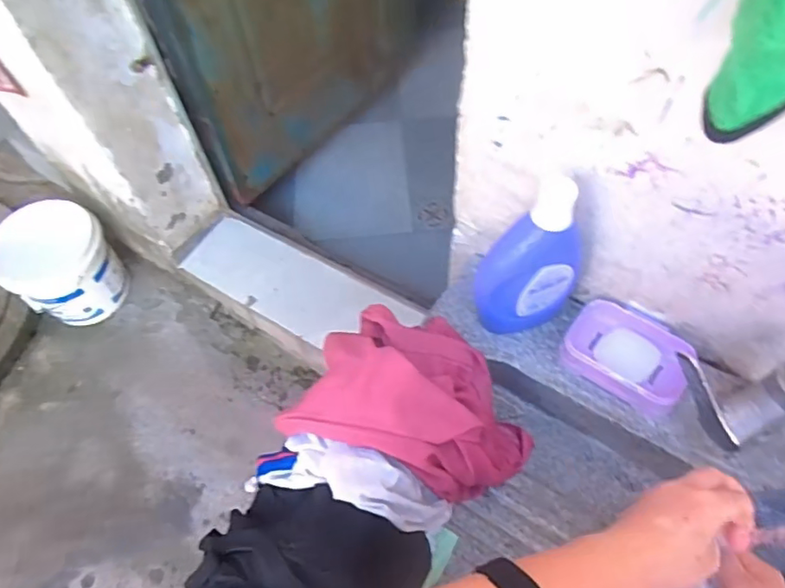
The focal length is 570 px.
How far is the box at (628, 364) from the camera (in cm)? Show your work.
Edge pixels: (573, 322), (686, 388)
Actual span: about 14.1 cm
Span in the image = sqrt((686 - 573)^2 + (388 - 322)^2) = 131 px
Distance = focal length * actual span / span in the image = 570 * 14.1 / 131 = 61.4 cm
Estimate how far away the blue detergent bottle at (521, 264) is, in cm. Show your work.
Edge pixels: (578, 189), (478, 317)
Actual span: about 16.4 cm
Span in the image = sqrt((578 - 478)^2 + (317 - 189)^2) = 162 px
Distance = focal length * actual span / span in the image = 570 * 16.4 / 162 = 57.7 cm
